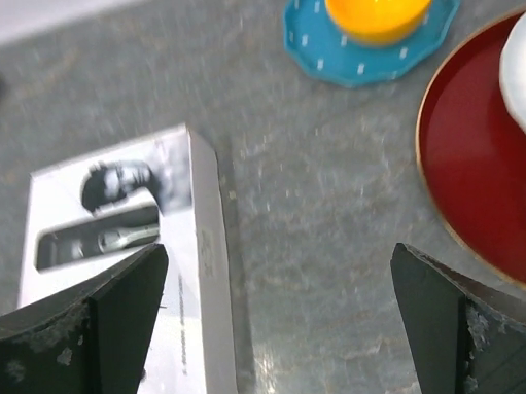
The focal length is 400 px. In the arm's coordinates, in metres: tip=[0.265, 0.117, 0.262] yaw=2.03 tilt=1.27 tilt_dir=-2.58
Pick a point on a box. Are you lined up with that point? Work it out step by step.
Box: at (105, 203)
Where the gripper would land if lowered straight down: (363, 317)
Gap right in the picture ~ -0.249 m
Gap up in the picture ~ 0.119 m
Picture right, in the arm's axes = (cos(yaw), sin(yaw)) = (cos(2.03), sin(2.03)) = (-0.443, 0.896)
Picture up, in the arm's axes = (-sin(yaw), cos(yaw)) = (-0.896, -0.443)
Move = gap right * picture right + gap up * picture up = -0.249 * (-0.443, 0.896) + 0.119 * (-0.896, -0.443) = (0.004, -0.276) m
Target = tip + move = (0.265, 0.117) + (0.004, -0.276) = (0.269, -0.159) m
Length of the move = sqrt(0.004**2 + (-0.276)**2) = 0.276 m
Lined up (within 0.02 m)? 0.276 >= 0.02, so no
